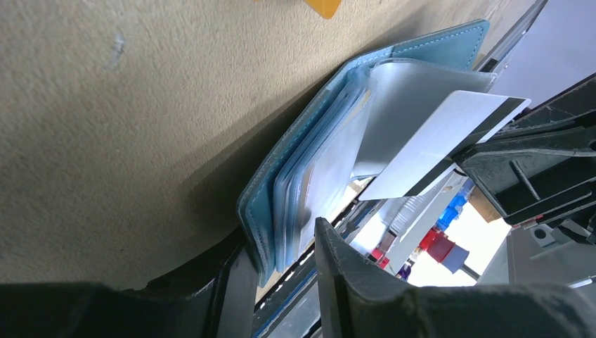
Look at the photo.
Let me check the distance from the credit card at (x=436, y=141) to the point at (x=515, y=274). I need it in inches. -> 31.4 inches
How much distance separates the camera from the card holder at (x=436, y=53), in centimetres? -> 14.8 centimetres
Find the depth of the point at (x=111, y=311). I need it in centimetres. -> 3.8 centimetres
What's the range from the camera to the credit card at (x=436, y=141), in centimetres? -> 15.1 centimetres
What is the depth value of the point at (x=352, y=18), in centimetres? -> 11.1 centimetres
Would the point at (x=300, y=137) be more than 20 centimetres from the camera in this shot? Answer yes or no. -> no
